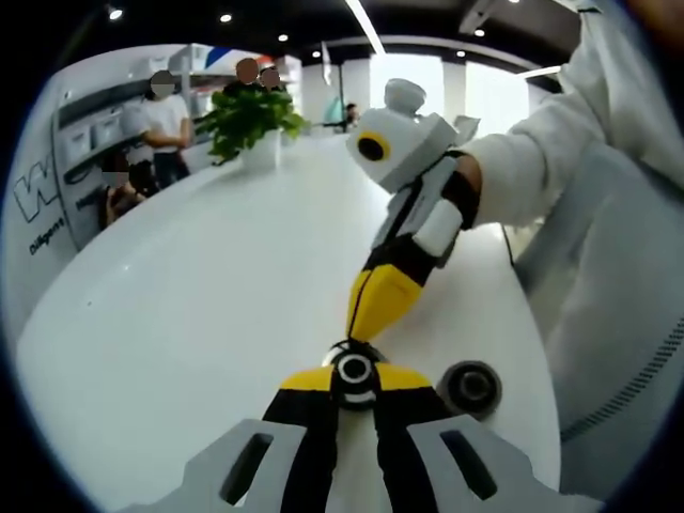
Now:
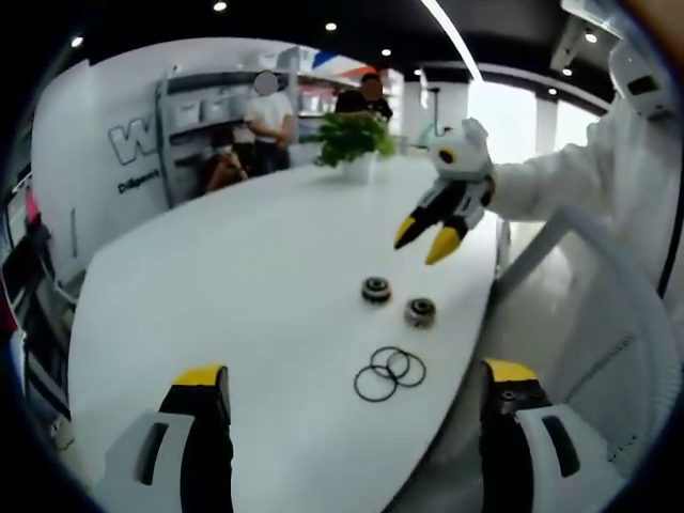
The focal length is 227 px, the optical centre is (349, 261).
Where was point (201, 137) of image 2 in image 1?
[96, 167]
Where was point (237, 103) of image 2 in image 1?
[129, 117]
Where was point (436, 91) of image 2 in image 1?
[340, 64]
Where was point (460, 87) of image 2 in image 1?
[361, 62]
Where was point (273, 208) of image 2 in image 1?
[157, 234]
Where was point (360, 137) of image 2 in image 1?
[257, 111]
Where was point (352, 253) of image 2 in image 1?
[273, 286]
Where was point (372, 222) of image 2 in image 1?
[293, 218]
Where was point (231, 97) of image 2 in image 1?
[122, 113]
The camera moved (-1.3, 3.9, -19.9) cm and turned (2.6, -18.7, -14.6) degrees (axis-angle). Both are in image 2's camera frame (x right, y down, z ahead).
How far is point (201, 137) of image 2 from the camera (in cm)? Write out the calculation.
Match in image 1: (96, 167)
Lens distortion: too large to triangulate
Depth by eye: about 178.1 cm
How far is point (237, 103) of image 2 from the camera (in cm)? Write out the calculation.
Match in image 1: (129, 117)
Lens distortion: too large to triangulate
Depth by eye: about 156.7 cm
